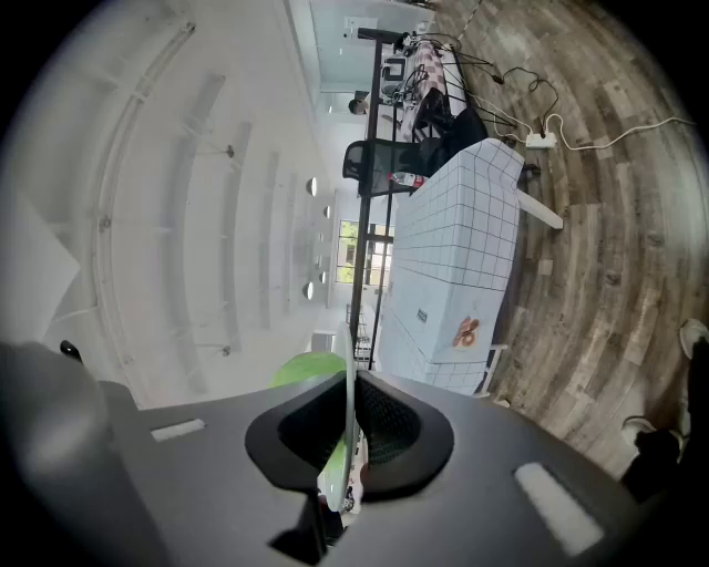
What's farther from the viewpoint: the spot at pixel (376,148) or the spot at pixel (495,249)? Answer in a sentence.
The spot at pixel (376,148) is deeper.
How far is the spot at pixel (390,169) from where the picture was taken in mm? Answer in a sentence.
The camera is 1038 mm from the spot at pixel (390,169).
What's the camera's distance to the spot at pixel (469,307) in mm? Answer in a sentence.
It's roughly 517 mm from the lens.
